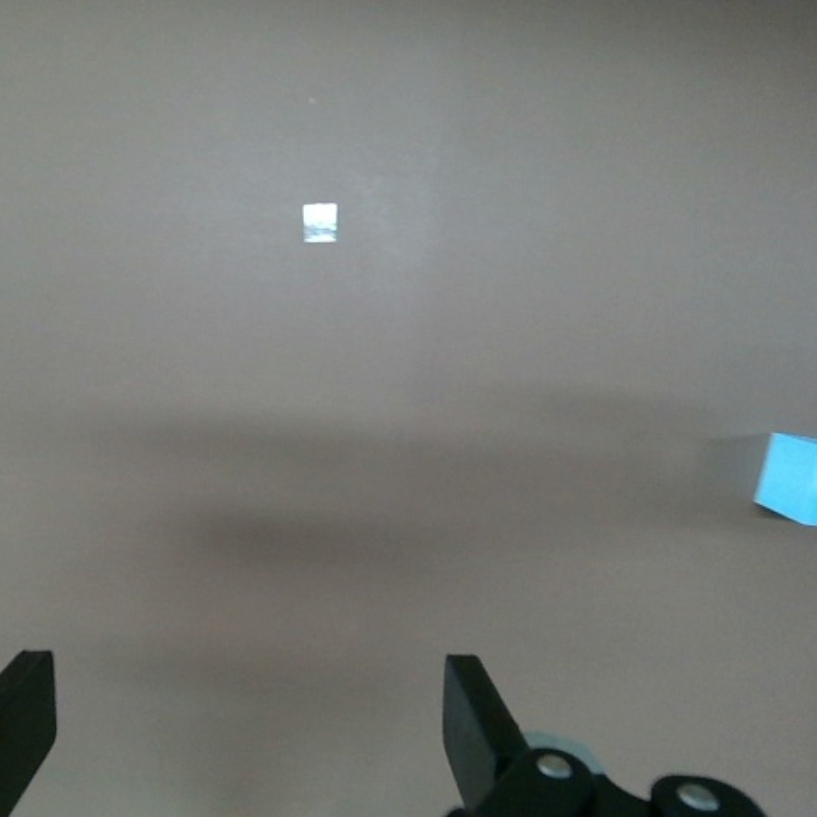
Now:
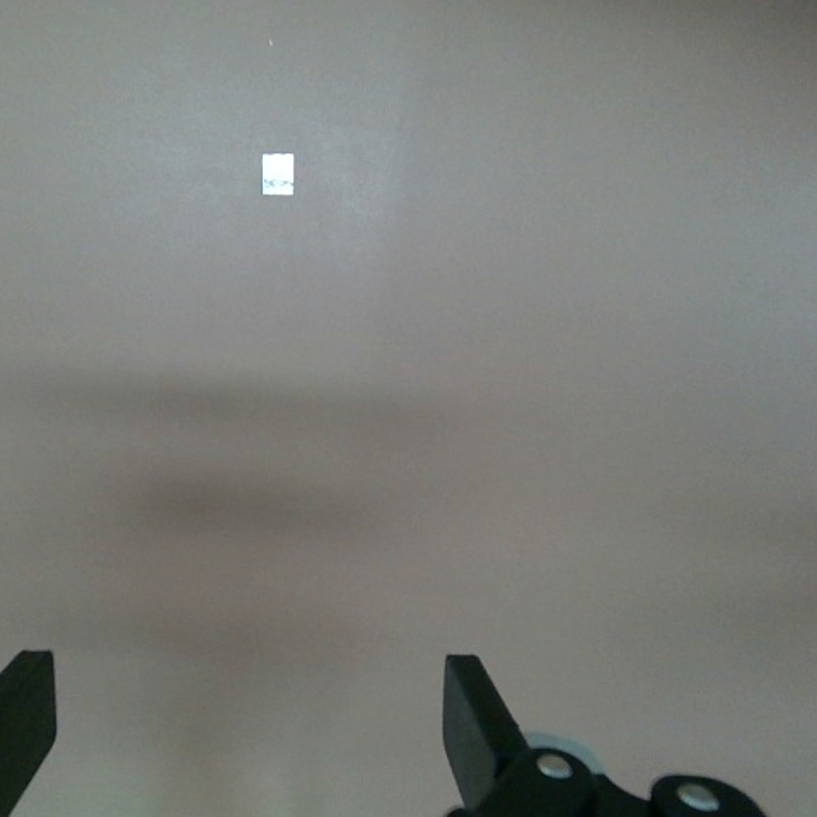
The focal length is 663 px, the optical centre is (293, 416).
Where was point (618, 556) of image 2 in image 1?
[679, 603]
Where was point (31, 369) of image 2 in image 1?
[89, 410]
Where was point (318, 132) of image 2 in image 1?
[358, 181]
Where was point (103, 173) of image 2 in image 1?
[156, 226]
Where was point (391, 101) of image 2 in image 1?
[429, 149]
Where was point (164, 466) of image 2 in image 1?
[212, 503]
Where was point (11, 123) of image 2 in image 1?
[74, 184]
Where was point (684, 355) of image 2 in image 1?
[743, 392]
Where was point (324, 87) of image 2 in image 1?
[364, 139]
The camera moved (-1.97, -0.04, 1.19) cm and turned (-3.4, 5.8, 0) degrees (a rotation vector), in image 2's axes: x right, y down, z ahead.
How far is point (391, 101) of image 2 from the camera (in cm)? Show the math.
Same point in image 1: (429, 149)
Lens distortion: small
With the camera's turn undone = (429, 149) rotated by (3.4, -5.8, 0) degrees = (363, 107)
Disparity in x = 363 − 391 = -28 px
Pixels from centre = 363 − 293 = 70 px
Depth = (focal length × move right − pixels from centre × move ahead) ÷ disparity = (663 × (-1.97) − 70 × 1.19) ÷ (-28) = (-1306.11 − 83.3) ÷ (-28) = -1389.41 ÷ (-28) = 49.6 cm
